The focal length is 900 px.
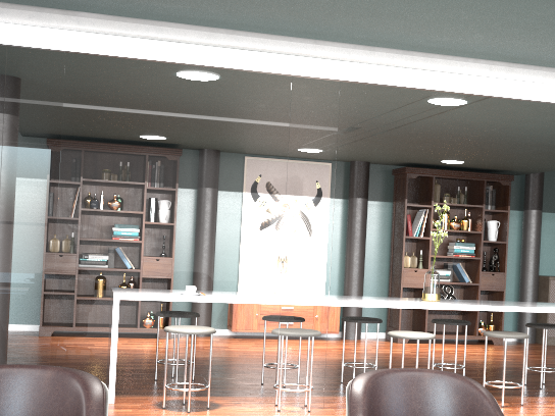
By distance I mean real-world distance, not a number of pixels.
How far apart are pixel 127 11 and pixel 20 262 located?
3.89ft

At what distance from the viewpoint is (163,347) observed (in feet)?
13.8

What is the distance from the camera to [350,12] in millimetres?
3713

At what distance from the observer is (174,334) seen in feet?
13.8

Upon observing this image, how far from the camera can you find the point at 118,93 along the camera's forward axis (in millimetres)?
4182

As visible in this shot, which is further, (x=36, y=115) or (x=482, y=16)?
(x=36, y=115)

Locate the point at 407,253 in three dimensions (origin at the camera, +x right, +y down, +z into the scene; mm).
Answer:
(1525, 532, 10518)

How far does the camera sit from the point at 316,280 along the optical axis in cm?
436

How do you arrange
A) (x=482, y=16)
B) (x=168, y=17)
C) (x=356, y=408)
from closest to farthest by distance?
(x=356, y=408) < (x=482, y=16) < (x=168, y=17)

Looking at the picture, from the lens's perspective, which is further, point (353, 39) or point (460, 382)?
point (353, 39)

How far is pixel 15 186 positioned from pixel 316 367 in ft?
5.27

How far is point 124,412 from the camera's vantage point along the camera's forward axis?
4.15m

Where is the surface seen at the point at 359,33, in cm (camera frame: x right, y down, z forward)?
(37, -78, 406)

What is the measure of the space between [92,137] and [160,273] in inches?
26.9

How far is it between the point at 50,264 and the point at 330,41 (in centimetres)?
164

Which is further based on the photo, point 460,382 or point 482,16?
point 482,16

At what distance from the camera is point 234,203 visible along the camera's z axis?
14.0 feet

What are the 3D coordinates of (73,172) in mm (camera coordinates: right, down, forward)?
(-900, -154, 4134)

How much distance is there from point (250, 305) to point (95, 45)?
137 cm

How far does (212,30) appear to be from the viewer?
4.19 m

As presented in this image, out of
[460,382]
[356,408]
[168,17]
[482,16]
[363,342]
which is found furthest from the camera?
[363,342]

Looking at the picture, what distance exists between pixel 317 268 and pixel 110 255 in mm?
968

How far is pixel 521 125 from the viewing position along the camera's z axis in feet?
21.7
